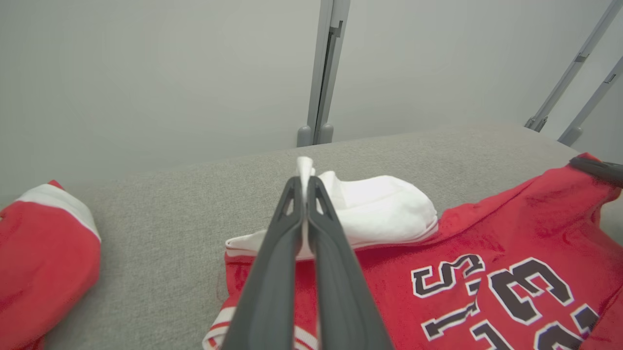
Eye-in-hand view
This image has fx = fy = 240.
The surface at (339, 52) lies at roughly 56.6 centimetres from the camera.
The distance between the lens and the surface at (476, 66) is 75.2 centimetres.
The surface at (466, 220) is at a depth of 22.9 centimetres.
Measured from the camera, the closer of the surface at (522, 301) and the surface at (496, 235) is the surface at (522, 301).
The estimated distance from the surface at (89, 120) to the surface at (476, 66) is 104.5 centimetres.
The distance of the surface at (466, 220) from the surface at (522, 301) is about 7.5 centimetres.
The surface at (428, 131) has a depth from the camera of 47.4 centimetres.
